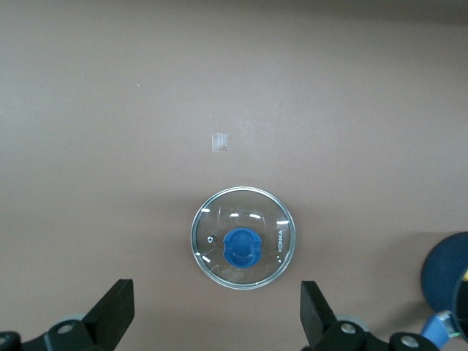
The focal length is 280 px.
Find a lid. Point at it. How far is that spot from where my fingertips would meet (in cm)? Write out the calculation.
Where the fingertips would meet: at (218, 285), depth ≈ 16.4 cm
Lid: at (242, 248), depth ≈ 42.7 cm
Ahead = object depth - fingertip depth = 42.7 - 16.4 = 26.3 cm
Right of the fingertips ≈ 2.0 cm
Down from the fingertips ≈ 4.2 cm
Total distance = √(ahead² + right² + down²) = √(26.3² + 2.0² + 4.2²) = 26.7 cm
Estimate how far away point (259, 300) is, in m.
0.478
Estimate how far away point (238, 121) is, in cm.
45.8
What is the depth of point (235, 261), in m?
0.428
